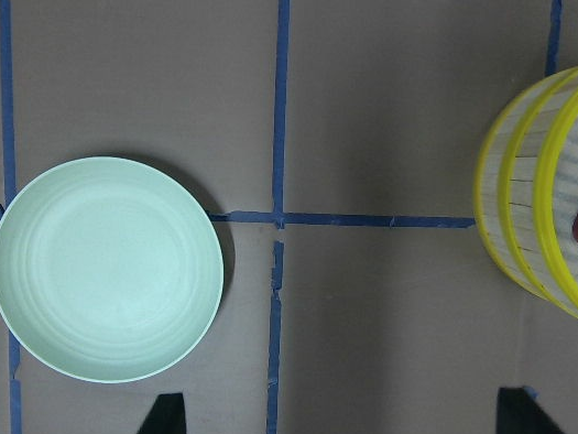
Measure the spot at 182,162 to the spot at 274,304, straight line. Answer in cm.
~15.9 centimeters
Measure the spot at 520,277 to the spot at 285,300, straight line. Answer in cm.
~21.4 centimeters
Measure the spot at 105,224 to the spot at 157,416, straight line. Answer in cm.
~37.1 centimeters
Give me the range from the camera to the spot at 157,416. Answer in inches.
~5.2 inches
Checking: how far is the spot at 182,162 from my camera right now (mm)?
~474 millimeters
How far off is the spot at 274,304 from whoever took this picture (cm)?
~49.6 centimeters
